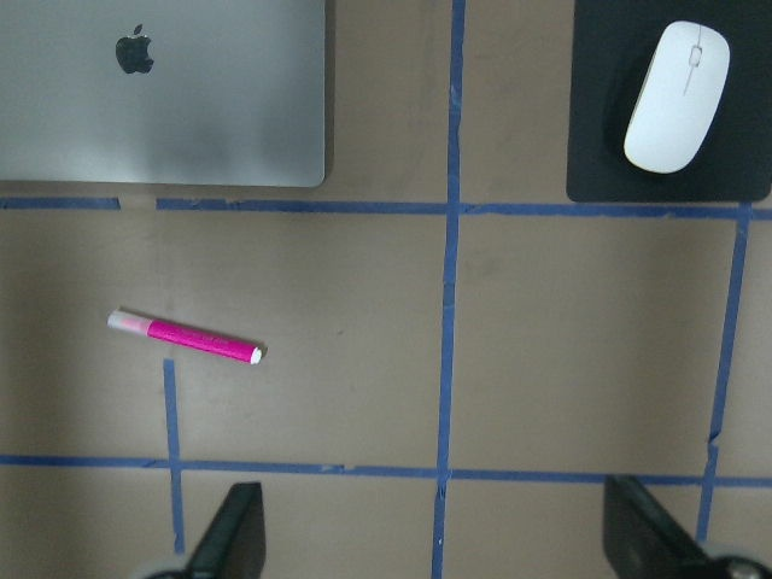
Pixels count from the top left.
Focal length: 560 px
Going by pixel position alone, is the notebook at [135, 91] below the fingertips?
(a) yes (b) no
b
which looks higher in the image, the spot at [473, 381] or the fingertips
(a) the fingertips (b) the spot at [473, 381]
b
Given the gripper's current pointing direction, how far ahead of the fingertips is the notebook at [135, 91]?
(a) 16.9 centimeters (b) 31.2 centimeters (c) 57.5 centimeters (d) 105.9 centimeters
b
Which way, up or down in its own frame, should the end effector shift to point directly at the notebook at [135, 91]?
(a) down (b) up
b
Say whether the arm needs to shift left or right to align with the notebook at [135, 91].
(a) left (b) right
a
